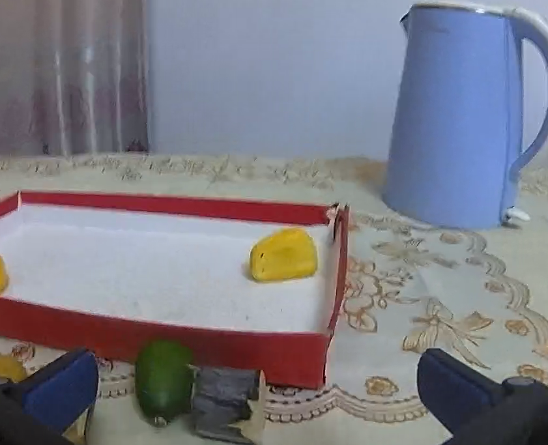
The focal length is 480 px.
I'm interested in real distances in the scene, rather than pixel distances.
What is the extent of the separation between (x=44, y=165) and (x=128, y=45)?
83.5 cm

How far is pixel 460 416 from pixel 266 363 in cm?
14.8

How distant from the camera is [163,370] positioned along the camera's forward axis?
22.0cm

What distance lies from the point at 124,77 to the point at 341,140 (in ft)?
2.239

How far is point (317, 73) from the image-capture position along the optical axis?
119.8 centimetres

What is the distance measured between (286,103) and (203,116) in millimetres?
262

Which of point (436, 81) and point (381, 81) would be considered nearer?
point (436, 81)

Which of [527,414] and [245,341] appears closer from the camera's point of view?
[527,414]

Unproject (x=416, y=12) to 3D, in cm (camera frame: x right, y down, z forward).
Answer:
(15.1, -22.2, 46.4)

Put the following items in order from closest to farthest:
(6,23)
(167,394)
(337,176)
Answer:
(167,394) → (337,176) → (6,23)

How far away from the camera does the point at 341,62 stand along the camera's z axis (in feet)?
3.813

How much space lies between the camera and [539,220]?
0.499 metres

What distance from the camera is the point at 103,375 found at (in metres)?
0.249

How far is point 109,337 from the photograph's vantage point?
25.0 centimetres

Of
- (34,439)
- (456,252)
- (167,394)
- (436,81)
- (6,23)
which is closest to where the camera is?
(34,439)

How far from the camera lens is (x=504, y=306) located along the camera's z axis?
327 millimetres

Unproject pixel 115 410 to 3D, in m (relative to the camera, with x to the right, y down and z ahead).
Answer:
(-0.081, 0.095, 0.225)

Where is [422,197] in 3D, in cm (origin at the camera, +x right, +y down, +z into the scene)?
(15.4, -2.7, 49.0)

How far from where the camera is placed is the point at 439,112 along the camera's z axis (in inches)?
18.27

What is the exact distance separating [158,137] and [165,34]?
12.67 inches

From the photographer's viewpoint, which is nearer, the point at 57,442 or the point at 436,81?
the point at 57,442

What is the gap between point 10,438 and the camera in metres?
0.065

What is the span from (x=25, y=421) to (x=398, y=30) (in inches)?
45.49
